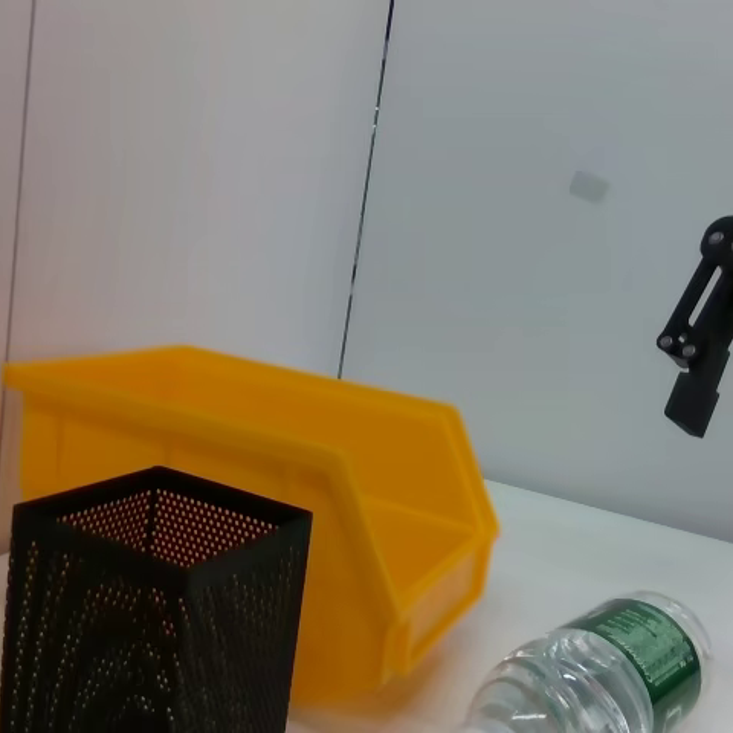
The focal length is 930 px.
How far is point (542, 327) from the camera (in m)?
0.793
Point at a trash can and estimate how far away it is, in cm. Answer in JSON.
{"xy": [269, 506], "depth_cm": 33.0}
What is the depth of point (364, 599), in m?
0.374
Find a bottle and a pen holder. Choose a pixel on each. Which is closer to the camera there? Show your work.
Bottle: pixel (603, 665), depth ~ 37.3 cm
Pen holder: pixel (153, 626), depth ~ 27.1 cm
Comparison: 27.1 < 37.3
Answer: pen holder
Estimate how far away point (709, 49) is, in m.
0.723
